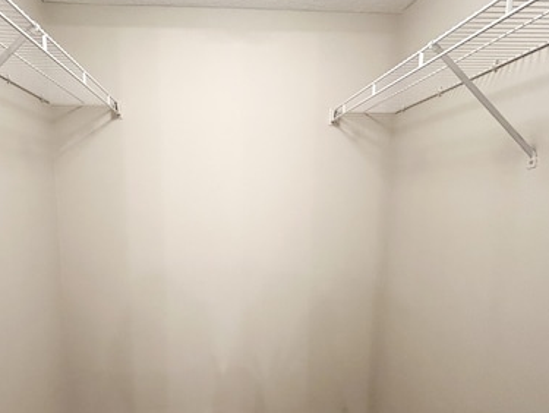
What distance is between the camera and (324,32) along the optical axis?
189cm

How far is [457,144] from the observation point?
4.85 feet

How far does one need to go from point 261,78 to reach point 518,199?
1.21m

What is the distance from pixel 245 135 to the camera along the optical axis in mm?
1820

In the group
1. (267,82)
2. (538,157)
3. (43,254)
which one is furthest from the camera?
(267,82)

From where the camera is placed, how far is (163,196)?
1752 mm

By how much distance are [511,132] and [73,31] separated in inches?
72.0

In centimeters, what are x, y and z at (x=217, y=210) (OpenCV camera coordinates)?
(-32, 3, 180)

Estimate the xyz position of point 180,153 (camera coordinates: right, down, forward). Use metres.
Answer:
(-0.49, -0.26, 1.76)

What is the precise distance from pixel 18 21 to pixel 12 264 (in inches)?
39.2

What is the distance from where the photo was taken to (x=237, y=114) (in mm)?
1811

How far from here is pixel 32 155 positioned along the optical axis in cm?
146

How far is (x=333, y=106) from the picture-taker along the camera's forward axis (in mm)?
1905

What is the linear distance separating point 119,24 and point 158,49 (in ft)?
0.70

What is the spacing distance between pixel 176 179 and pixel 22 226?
0.73 meters

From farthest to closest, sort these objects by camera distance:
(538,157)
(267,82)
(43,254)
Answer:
(267,82) → (43,254) → (538,157)

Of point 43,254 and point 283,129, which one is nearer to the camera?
point 43,254

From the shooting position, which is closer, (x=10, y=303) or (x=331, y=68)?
(x=10, y=303)

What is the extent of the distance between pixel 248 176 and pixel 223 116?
0.32 meters

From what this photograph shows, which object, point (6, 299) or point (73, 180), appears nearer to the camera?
point (6, 299)

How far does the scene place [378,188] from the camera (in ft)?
6.45

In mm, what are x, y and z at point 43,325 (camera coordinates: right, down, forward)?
(-1093, 562, 1442)

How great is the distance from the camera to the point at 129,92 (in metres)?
1.71
